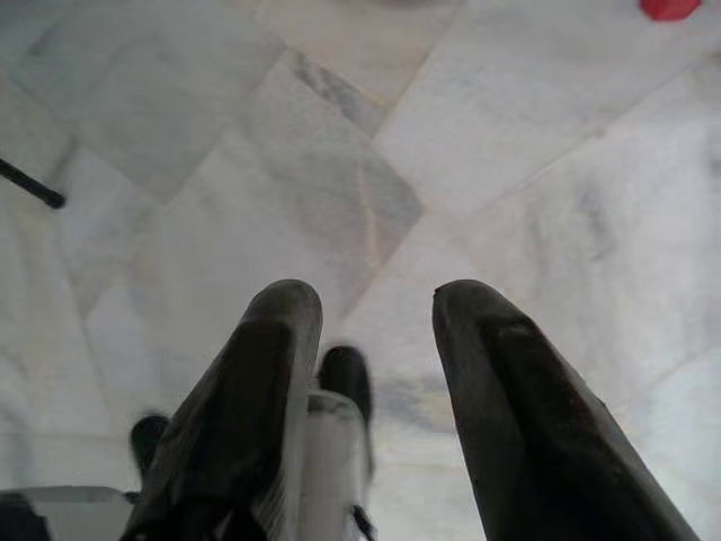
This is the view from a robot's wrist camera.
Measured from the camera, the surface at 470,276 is 62.9 centimeters away.
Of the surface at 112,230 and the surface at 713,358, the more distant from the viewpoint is the surface at 112,230.
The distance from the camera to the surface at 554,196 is 62.7 centimeters.
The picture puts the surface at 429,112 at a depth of 65.4 centimeters.
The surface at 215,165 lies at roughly 68.9 centimeters from the camera.
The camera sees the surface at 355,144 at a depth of 66.2 centimeters.
